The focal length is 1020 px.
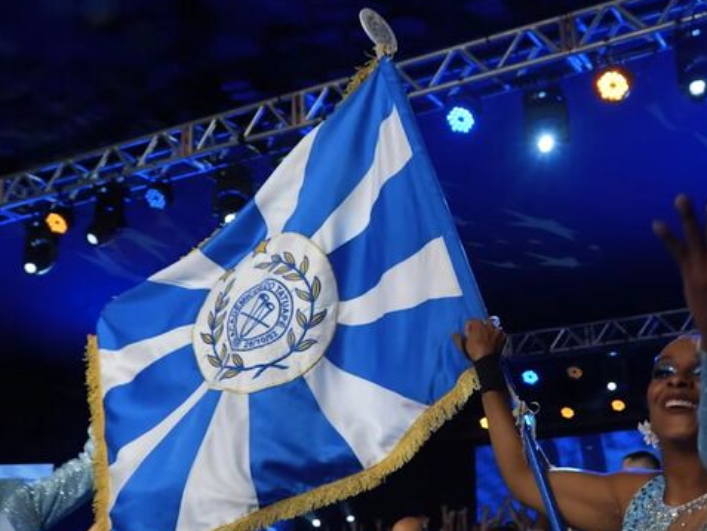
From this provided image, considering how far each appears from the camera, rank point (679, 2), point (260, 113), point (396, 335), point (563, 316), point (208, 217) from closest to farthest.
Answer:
point (396, 335) → point (679, 2) → point (260, 113) → point (208, 217) → point (563, 316)

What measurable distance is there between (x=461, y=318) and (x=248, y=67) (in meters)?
5.33

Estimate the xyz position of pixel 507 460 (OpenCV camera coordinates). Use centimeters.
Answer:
(37, 47, 247)

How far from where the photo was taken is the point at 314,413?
9.59ft

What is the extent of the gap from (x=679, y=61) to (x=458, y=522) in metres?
8.49

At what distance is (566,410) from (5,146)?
7.79 meters

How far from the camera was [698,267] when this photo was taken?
131 centimetres

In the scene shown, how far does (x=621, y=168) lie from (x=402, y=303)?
583cm

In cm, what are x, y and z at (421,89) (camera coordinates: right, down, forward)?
(49, -126, 730)

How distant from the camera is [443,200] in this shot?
2859mm

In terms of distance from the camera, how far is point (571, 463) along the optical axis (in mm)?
13142

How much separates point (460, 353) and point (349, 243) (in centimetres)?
57

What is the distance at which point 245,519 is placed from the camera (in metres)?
2.93

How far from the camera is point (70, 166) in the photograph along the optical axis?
9.00m

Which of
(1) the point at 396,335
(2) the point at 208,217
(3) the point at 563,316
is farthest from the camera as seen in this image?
(3) the point at 563,316

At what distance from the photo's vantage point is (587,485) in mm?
2447

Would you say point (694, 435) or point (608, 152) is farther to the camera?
point (608, 152)

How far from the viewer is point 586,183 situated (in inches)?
337

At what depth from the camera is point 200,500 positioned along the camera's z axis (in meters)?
2.99

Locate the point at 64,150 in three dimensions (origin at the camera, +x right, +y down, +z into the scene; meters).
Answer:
(-2.47, -0.99, 8.91)

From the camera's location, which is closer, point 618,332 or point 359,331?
point 359,331

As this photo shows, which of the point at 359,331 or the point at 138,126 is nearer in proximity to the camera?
the point at 359,331

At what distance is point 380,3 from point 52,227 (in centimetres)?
388
